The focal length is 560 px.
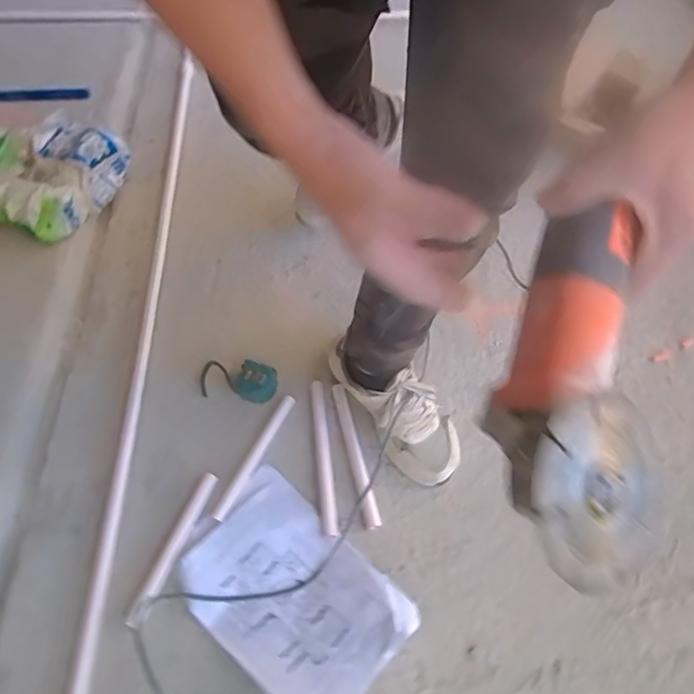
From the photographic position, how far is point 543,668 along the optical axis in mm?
709

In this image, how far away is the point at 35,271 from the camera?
3.539ft

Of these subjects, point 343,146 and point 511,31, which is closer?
point 343,146

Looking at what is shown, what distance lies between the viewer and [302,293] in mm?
1070

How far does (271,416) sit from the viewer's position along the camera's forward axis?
3.028ft

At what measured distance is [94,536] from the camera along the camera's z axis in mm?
802

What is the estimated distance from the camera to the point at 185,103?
52.58 inches

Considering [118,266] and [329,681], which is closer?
[329,681]

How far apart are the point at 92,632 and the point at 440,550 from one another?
18.95 inches

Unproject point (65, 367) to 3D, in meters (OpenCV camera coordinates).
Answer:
(-0.498, 0.037, 0.993)

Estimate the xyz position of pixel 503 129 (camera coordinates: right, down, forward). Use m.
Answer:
(0.141, -0.195, 0.504)

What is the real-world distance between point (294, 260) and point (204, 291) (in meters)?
0.183

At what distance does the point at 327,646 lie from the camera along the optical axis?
0.712 metres

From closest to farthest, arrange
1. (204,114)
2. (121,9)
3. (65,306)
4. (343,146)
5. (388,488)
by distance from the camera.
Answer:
1. (343,146)
2. (388,488)
3. (65,306)
4. (204,114)
5. (121,9)

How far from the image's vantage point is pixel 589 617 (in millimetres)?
737

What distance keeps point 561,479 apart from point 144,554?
26.57 inches

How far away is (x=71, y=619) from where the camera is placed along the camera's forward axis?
74.0 centimetres

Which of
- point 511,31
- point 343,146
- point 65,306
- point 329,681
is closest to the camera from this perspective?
point 343,146

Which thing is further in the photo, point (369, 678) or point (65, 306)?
point (65, 306)

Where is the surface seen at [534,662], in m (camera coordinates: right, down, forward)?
(0.248, 0.417, 0.715)

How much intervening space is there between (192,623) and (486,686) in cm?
39.6

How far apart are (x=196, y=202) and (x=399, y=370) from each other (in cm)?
61.2

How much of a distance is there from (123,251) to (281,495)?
62.0cm
